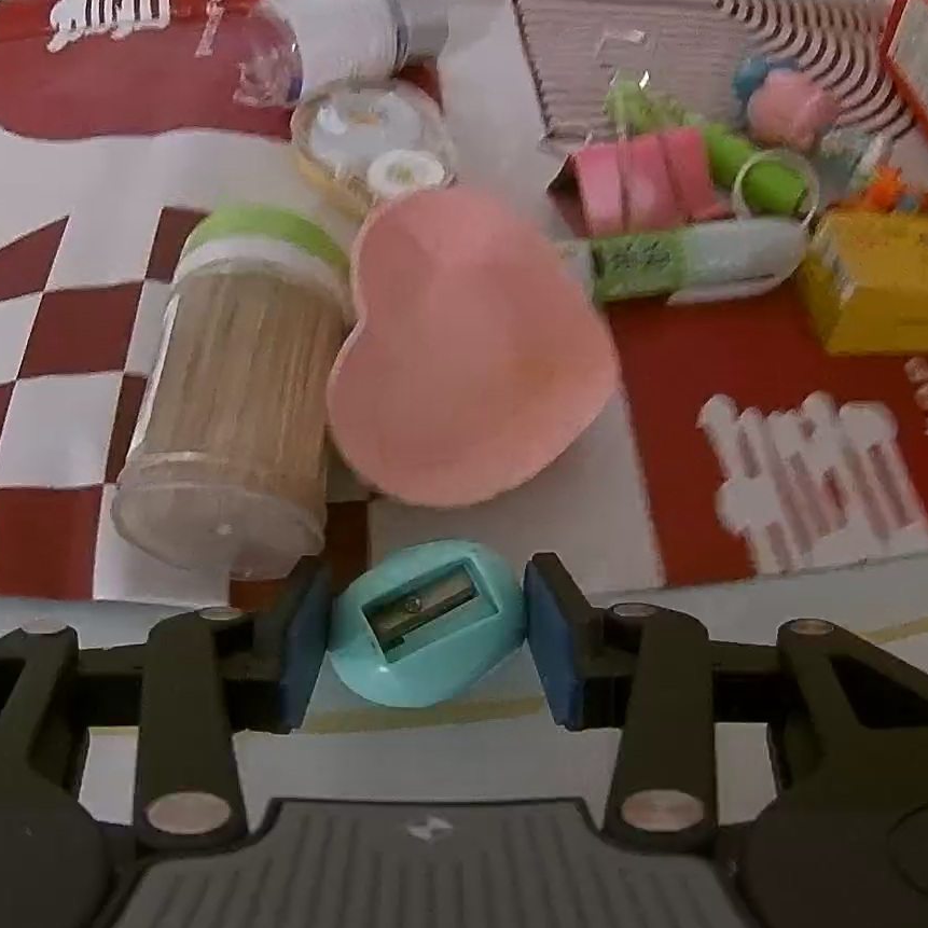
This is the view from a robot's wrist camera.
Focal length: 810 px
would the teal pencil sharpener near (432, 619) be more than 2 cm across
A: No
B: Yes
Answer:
B
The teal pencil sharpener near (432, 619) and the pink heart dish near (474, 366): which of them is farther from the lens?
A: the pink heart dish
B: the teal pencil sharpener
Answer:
A
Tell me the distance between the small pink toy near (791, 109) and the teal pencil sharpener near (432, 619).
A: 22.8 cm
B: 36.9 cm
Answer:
A
